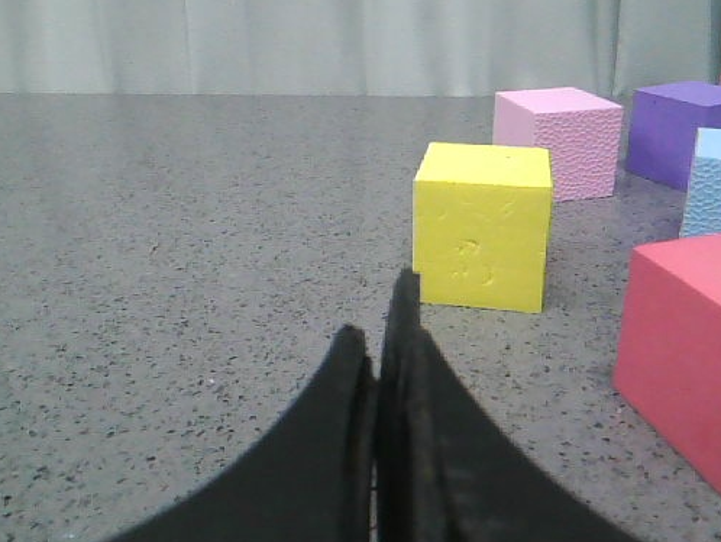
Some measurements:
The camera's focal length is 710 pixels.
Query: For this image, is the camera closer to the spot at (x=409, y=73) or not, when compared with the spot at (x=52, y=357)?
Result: no
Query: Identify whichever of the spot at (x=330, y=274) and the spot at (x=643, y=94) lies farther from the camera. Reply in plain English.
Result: The spot at (x=643, y=94) is more distant.
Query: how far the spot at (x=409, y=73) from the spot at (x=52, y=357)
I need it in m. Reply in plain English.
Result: My estimate is 0.528 m.
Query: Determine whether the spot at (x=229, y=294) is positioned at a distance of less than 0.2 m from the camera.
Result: no
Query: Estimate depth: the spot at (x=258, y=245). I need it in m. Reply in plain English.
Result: 0.398 m from the camera.
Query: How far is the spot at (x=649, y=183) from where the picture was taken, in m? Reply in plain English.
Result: That's 0.481 m.
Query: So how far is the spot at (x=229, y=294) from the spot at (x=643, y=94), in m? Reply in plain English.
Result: Around 0.315 m, point to point.
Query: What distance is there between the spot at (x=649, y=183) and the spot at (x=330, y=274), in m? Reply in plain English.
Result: Straight line: 0.253 m.
